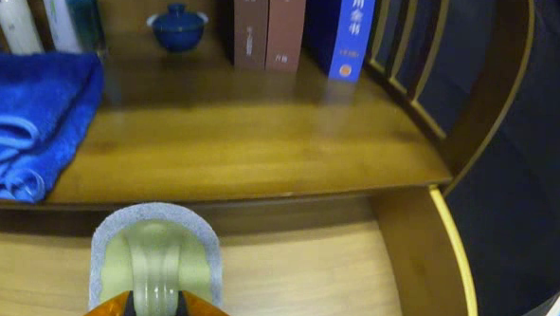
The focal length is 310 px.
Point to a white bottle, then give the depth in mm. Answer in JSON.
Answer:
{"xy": [14, 13], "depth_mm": 229}

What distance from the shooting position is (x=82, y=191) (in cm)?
18.9

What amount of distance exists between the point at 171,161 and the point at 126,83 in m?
0.14

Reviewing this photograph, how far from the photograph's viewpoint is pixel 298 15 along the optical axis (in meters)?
0.30

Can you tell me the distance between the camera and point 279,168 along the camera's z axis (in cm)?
24.0

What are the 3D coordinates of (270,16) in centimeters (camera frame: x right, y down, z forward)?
(0.3, -16.8, 29.9)

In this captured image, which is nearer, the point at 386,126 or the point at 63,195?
the point at 63,195

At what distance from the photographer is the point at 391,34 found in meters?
0.33

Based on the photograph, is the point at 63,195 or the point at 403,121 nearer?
the point at 63,195

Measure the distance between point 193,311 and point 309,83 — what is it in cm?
29.6

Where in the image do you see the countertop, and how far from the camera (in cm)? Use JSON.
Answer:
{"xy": [228, 151], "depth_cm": 24.5}

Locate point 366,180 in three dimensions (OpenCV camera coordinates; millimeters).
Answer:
(72, 19, 247)

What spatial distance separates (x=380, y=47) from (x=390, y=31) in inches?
1.32

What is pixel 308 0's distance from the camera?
1.156 ft

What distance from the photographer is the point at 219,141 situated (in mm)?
251

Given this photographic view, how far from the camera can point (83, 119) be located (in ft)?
0.75

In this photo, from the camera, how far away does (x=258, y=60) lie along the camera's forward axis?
13.29 inches

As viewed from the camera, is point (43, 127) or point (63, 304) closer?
point (43, 127)

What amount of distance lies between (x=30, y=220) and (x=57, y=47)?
260 mm

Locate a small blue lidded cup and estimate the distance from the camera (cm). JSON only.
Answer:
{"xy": [178, 27], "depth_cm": 31.4}
